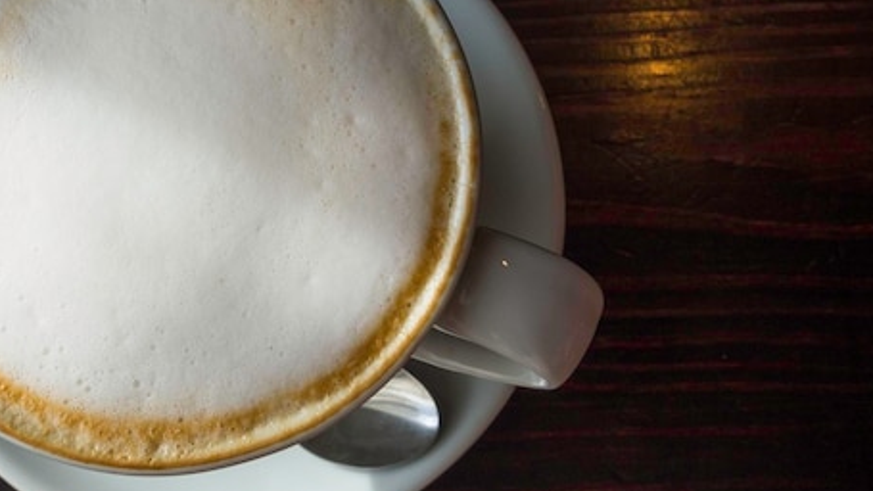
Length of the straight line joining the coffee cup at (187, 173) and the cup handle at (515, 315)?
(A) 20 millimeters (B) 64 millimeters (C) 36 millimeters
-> B
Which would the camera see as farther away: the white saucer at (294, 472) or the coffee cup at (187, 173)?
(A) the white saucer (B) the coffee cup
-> A
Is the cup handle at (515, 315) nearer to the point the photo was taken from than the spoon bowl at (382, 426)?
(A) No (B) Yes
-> B
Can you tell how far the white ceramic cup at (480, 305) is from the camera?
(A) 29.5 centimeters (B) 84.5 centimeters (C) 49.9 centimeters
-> A
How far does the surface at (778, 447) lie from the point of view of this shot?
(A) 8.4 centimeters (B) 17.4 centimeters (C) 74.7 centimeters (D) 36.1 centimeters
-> D
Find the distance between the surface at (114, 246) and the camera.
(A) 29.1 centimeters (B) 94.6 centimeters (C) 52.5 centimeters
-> A
